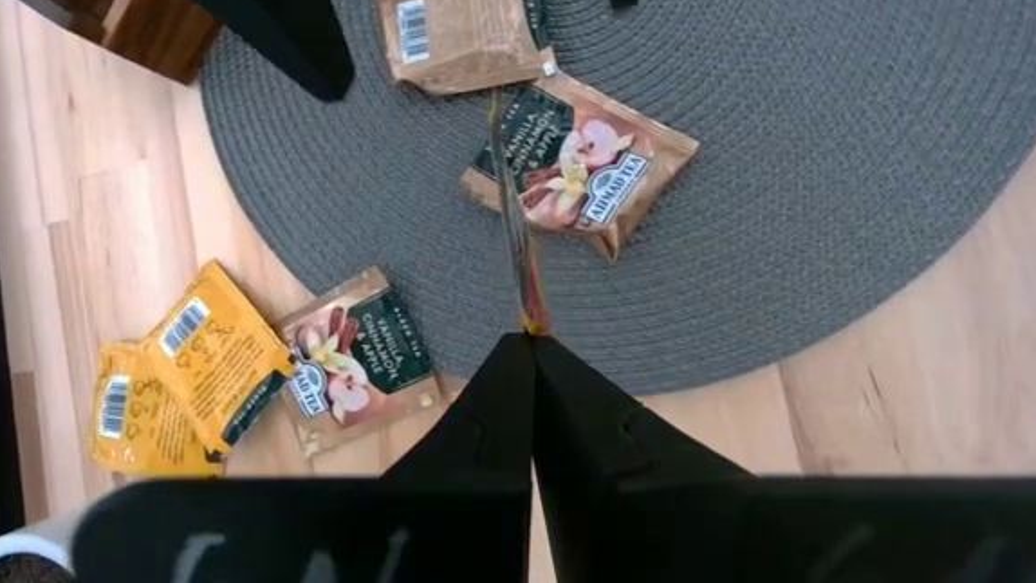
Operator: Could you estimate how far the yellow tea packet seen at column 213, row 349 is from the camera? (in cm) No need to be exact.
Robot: 28 cm.
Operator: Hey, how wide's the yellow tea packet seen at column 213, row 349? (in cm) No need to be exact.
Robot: 6 cm.
